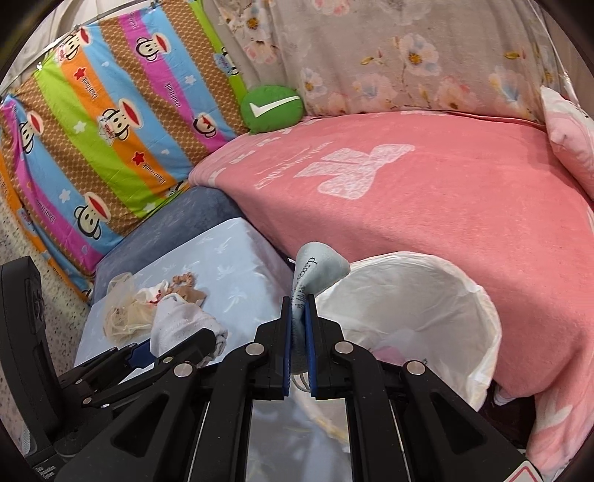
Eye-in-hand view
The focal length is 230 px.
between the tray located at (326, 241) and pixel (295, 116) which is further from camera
I can't spot any tray.
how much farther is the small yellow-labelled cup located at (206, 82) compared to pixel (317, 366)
This photo doesn't show any small yellow-labelled cup.
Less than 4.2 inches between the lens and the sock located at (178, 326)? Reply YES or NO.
NO
